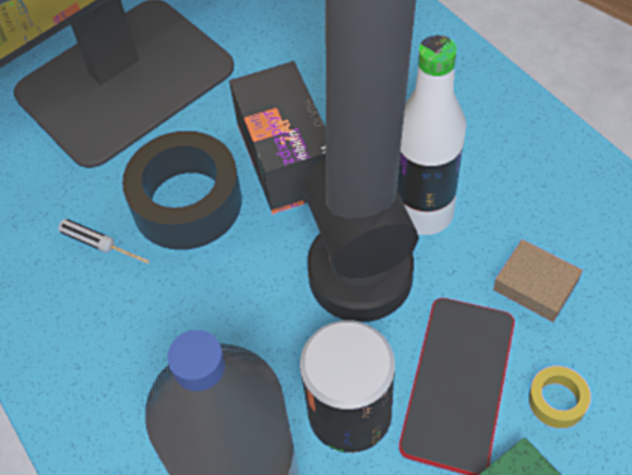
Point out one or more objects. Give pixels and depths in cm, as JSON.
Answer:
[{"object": "bottle", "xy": [431, 139], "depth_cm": 77.4}, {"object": "box", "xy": [538, 280], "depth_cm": 83.8}]

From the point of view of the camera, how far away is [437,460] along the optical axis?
769 mm

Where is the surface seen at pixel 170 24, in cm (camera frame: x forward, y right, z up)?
(105.9, -17.4, 25.4)

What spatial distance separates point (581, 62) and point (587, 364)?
3.755ft

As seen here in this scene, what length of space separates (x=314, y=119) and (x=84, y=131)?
269mm

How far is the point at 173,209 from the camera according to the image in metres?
0.869

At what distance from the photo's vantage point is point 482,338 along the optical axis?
0.826 m

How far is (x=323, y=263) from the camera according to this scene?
84.4 cm

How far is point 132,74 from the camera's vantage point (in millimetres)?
1019

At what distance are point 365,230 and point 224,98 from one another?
34.8 cm

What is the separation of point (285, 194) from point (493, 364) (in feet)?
0.844

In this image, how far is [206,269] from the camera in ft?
2.912

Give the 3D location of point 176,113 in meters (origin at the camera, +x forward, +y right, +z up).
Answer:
(0.993, -0.156, 0.138)

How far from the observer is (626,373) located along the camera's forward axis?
0.811 m

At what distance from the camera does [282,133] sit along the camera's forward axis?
87.9 cm
